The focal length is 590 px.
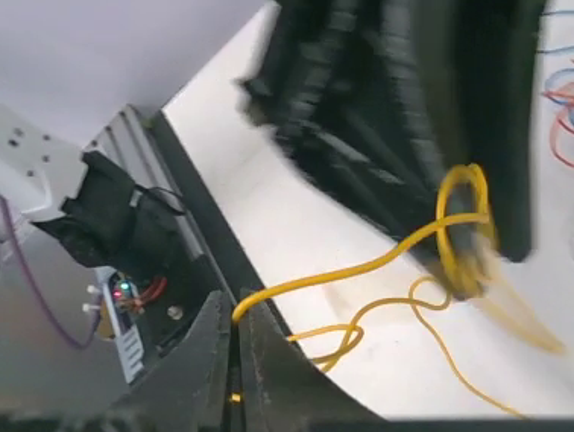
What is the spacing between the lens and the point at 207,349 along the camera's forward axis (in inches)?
4.02

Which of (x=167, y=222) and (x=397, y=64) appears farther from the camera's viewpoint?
(x=167, y=222)

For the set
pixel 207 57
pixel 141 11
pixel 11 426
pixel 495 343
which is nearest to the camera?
pixel 11 426

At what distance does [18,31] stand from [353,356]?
1.907 feet

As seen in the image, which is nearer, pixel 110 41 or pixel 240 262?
pixel 240 262

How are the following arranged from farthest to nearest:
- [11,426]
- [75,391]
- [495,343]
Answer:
1. [75,391]
2. [495,343]
3. [11,426]

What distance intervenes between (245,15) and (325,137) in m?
0.679

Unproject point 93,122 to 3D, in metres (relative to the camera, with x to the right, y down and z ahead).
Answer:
(-0.277, -0.134, 0.831)

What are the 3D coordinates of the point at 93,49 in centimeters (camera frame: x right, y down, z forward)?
(-25.6, -22.0, 77.1)

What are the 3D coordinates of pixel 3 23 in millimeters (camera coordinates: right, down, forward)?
(-348, -236, 706)

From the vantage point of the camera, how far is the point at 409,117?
6.89 inches

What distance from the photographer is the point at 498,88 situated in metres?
0.189

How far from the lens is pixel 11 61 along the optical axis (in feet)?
2.413

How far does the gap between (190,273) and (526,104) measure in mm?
420

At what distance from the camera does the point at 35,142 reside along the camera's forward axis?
0.463 m

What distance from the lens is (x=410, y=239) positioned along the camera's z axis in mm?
197

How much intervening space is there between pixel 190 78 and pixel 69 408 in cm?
48.6

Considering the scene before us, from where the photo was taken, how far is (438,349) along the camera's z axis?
0.399 meters

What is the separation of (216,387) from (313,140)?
13.4cm

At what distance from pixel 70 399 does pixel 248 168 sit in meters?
0.300

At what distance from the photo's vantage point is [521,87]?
0.619ft

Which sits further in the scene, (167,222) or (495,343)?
(167,222)

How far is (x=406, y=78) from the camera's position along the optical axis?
0.163m
